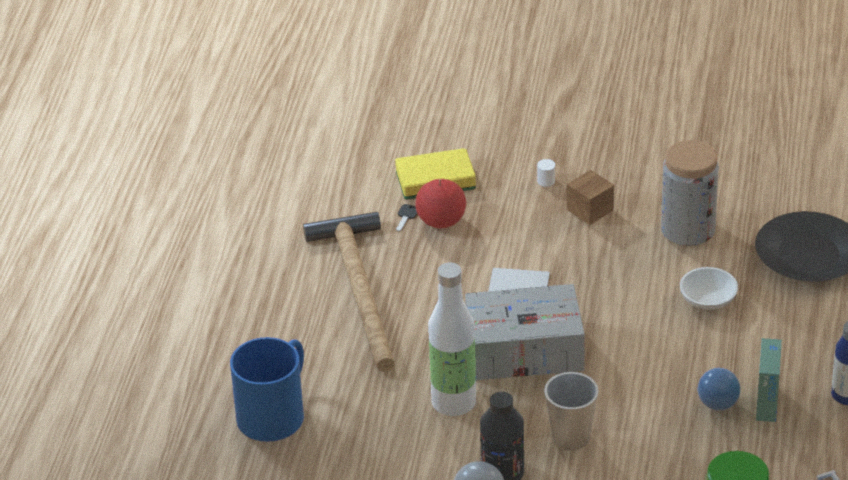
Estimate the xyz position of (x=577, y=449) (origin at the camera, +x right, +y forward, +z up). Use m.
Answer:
(0.201, 3.390, -0.275)

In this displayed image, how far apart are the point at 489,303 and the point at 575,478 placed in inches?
11.70

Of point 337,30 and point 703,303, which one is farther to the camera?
point 337,30

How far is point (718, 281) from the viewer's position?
3623 millimetres

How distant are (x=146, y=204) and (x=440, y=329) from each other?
646 millimetres

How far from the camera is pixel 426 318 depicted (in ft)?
11.800

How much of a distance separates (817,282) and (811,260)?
43mm

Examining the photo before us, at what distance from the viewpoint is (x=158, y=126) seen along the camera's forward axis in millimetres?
3952

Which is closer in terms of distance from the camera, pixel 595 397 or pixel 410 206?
pixel 595 397

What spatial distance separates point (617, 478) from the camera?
3348 mm

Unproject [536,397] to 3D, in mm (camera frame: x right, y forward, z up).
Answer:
(151, 3468, -211)

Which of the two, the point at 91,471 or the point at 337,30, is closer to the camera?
the point at 91,471

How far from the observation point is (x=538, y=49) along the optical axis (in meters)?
4.074

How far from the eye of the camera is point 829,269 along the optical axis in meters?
3.642

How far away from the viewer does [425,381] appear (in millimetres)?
3499

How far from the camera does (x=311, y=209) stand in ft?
12.426

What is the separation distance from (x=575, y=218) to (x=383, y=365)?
420 millimetres
